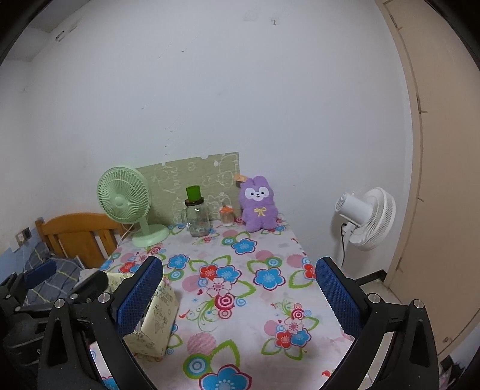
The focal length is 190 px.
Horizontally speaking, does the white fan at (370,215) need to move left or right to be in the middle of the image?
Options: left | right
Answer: left
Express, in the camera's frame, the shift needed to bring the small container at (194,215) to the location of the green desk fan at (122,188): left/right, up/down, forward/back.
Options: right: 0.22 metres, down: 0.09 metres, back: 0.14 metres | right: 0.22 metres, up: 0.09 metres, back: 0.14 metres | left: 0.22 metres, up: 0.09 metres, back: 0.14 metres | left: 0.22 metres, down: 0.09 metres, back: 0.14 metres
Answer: left: 0.22 metres, up: 0.09 metres, back: 0.14 metres
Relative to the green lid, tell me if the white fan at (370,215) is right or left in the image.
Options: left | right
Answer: right
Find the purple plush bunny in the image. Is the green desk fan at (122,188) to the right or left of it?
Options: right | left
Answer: left
